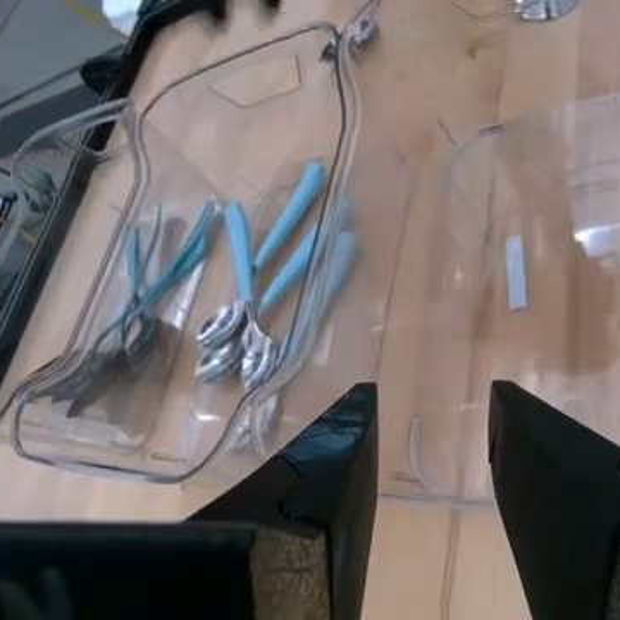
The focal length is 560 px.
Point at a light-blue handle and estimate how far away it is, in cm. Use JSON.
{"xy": [312, 178], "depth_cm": 41.3}
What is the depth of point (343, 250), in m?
0.379
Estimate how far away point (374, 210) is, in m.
0.381
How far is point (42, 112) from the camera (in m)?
3.420
